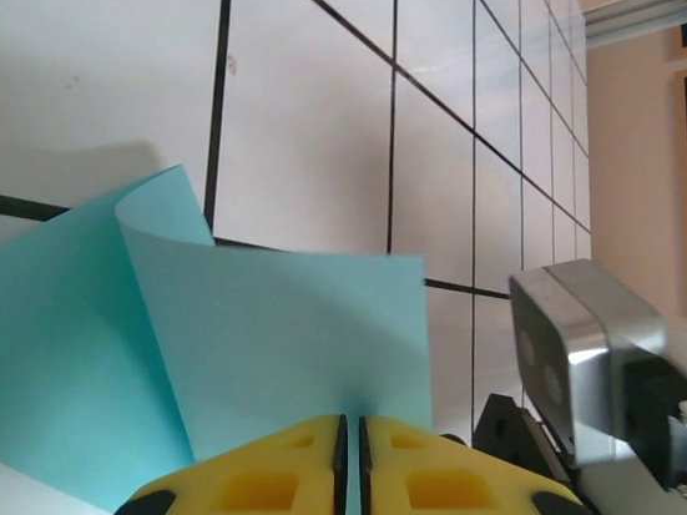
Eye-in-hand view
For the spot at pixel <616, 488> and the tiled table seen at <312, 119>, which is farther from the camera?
The tiled table seen at <312, 119>.
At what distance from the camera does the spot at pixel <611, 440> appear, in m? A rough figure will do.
0.12 m.
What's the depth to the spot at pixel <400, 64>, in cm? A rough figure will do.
24 cm.
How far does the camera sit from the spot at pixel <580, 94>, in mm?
613 mm.
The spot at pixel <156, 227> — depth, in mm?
124 mm.
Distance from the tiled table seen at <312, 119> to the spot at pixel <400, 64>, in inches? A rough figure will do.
3 in.
